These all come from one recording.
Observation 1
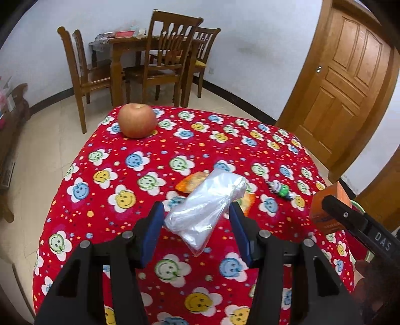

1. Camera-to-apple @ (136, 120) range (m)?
0.246
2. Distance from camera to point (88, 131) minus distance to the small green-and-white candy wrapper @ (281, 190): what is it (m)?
0.823
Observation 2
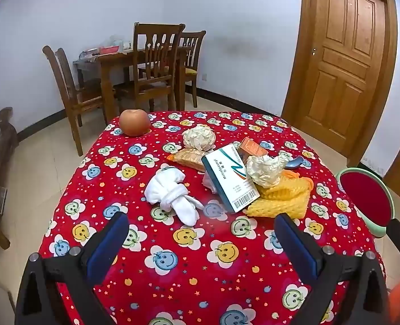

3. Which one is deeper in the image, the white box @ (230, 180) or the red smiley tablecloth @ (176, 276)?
white box
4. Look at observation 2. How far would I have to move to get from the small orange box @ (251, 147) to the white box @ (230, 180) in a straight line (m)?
0.087
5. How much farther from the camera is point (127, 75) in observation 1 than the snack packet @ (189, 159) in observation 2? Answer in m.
0.715
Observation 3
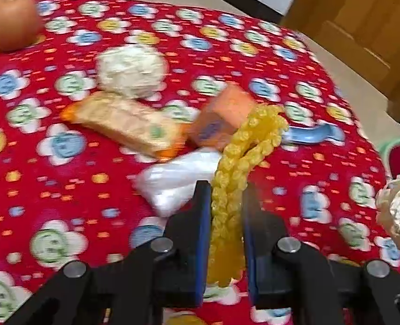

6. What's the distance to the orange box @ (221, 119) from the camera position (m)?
0.219
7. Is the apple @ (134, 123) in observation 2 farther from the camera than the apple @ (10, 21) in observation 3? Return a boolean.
True
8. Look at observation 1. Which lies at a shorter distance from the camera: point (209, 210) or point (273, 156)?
point (209, 210)
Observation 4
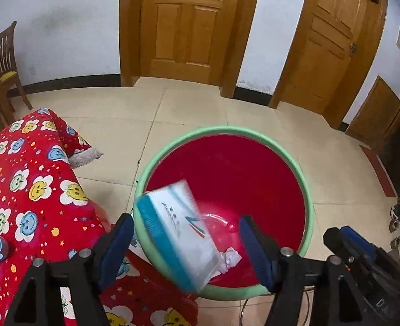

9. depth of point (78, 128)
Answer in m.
0.996
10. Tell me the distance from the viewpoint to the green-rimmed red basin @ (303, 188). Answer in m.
0.231
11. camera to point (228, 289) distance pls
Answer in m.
0.136
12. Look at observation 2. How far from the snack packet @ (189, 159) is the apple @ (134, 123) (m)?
0.171
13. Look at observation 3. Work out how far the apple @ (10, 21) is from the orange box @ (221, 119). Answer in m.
0.249
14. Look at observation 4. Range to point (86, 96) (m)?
1.243
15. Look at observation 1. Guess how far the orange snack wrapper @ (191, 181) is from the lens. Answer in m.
0.206
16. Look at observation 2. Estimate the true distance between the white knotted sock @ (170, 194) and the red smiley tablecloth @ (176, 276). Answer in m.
0.101
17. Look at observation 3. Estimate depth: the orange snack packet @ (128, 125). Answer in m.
0.226
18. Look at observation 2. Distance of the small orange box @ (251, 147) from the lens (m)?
0.285
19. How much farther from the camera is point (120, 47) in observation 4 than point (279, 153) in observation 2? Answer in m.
0.745
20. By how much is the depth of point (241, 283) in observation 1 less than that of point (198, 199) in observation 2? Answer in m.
0.123
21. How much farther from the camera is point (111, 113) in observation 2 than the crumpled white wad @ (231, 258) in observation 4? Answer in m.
0.785
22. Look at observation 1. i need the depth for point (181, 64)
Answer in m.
1.039
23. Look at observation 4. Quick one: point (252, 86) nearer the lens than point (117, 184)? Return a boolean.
False
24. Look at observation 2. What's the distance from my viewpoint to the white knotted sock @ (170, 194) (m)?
0.215
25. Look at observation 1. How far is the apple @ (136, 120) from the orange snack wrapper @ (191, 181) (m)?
0.145
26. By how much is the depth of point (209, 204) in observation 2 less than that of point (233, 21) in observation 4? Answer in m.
0.879
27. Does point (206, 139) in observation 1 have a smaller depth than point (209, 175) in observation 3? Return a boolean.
False
